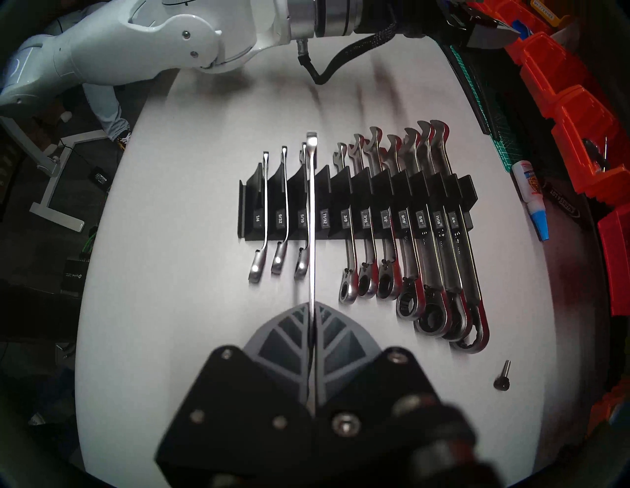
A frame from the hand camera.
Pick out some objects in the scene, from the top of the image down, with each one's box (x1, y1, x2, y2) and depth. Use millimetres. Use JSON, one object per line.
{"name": "green cutting mat", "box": [450, 46, 527, 172], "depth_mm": 304}
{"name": "white glue bottle", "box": [512, 160, 549, 241], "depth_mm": 264}
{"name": "black wrench holder", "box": [237, 163, 477, 241], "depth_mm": 206}
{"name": "metal bolt", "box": [387, 351, 408, 364], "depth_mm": 74}
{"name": "metal bolt", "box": [493, 360, 511, 391], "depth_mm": 192}
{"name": "metal bolt", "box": [189, 409, 205, 424], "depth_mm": 52}
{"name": "metal bolt", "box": [331, 412, 361, 437], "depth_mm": 51}
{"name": "metal bolt", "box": [272, 415, 288, 430], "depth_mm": 52}

